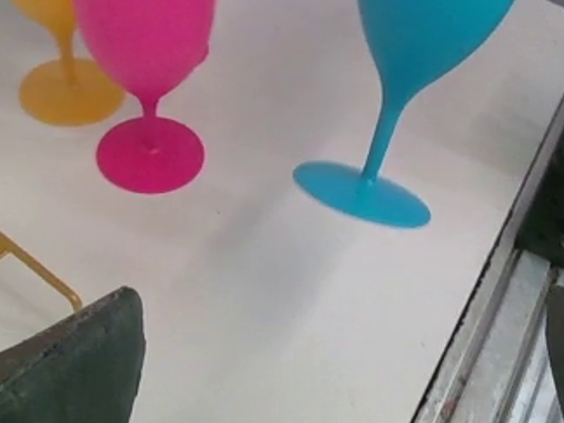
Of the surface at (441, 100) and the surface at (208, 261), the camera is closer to the surface at (208, 261).
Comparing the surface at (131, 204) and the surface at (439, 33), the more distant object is the surface at (131, 204).
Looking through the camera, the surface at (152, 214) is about 46 centimetres away.
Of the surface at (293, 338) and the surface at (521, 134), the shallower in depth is the surface at (293, 338).
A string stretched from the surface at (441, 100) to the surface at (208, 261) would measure 26 centimetres.
